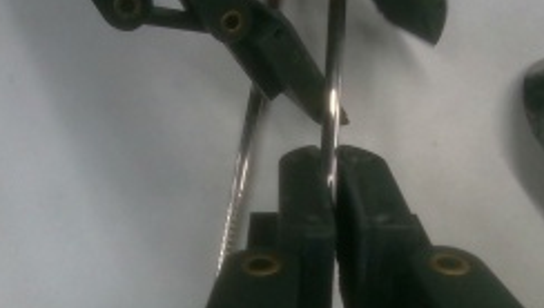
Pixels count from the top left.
pixel (112, 286) depth from viewpoint (centimetres): 14.2
viewer distance to pixel (192, 130) (centimetres): 15.1
pixel (513, 146) distance from viewpoint (centimetres): 14.0
